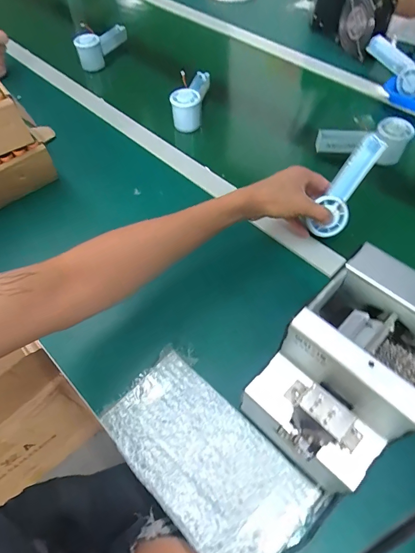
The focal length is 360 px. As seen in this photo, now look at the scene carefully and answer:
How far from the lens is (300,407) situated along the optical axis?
1.033 feet

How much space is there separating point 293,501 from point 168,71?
1.216 meters

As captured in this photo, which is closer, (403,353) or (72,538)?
(403,353)

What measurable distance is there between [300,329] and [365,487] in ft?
0.716

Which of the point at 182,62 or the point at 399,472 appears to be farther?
the point at 182,62

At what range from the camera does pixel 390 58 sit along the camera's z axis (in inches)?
27.84

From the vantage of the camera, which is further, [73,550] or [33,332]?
[73,550]

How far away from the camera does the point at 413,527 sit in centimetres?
34.5

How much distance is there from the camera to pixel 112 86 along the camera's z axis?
967 mm

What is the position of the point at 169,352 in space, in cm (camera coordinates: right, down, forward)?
(-4.9, 9.7, 44.7)

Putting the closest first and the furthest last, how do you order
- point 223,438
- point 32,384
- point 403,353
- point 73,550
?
point 403,353, point 223,438, point 73,550, point 32,384

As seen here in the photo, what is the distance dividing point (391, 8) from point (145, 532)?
3.348ft

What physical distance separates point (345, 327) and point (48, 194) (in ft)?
1.749

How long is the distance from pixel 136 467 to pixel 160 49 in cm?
107.4

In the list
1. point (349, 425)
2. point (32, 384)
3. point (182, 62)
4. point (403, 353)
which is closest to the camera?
point (349, 425)

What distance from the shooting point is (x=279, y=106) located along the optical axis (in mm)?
1961

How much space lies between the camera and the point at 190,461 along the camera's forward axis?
37.5 cm

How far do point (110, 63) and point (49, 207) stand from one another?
460 millimetres

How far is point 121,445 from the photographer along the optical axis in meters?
0.390

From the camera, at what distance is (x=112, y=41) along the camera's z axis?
2.764 ft

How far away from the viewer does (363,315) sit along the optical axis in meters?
0.337

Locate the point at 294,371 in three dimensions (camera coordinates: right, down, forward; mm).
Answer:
(85, 93, 348)

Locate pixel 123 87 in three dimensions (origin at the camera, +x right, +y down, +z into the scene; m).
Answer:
(-0.236, -0.529, 1.012)
